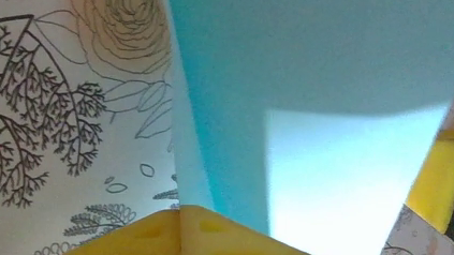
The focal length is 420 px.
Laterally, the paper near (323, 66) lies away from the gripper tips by 41 mm right.
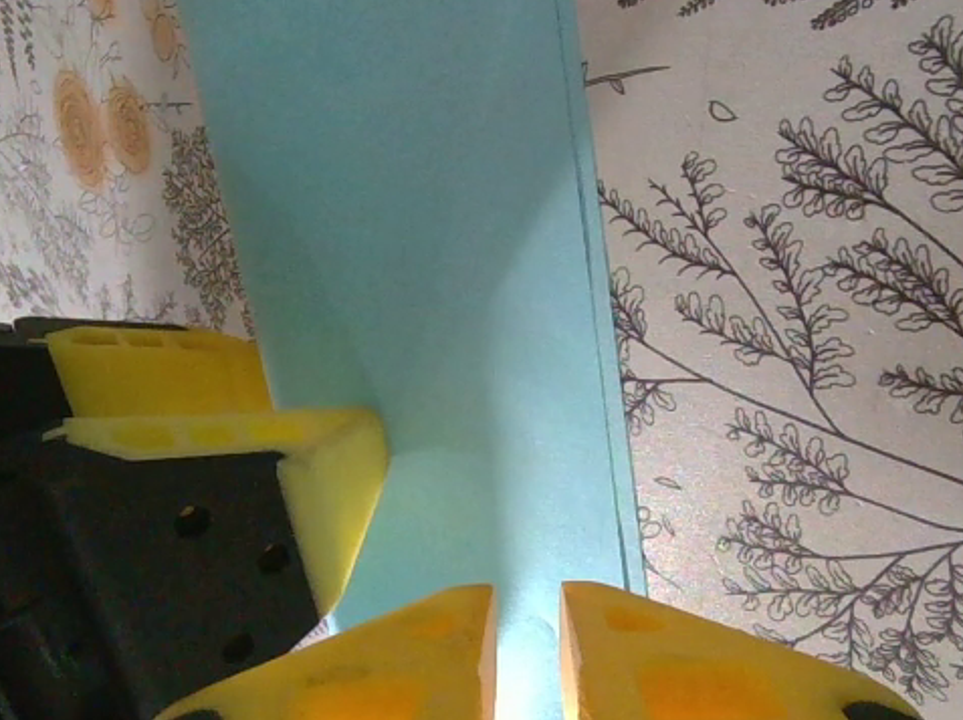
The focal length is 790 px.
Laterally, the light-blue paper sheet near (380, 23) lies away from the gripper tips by 26 mm left.
